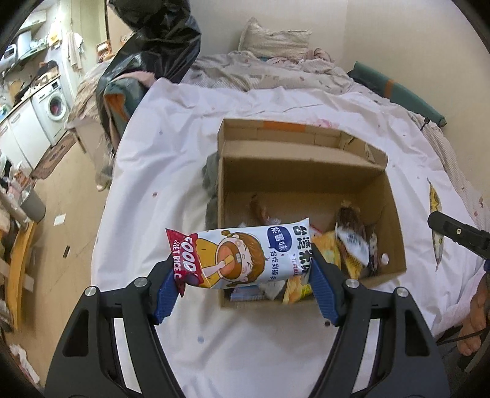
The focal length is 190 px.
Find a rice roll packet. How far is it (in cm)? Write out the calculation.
Location: (240, 256)
Edge pixels: (238, 227), (243, 286)
Size in the image = sqrt((243 - 238)^2 + (286 - 227)^2) = 59 px
Actual size ≈ 3.2 cm
Depth = focal length * actual size / size in the image = 190 * 3.2 / 59 = 10.3 cm
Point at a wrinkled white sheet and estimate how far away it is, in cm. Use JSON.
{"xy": [171, 171], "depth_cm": 39.9}
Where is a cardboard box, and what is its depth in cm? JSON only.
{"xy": [306, 171], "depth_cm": 27.5}
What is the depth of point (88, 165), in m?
1.142
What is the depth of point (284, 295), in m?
0.207
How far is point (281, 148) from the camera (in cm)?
29.4
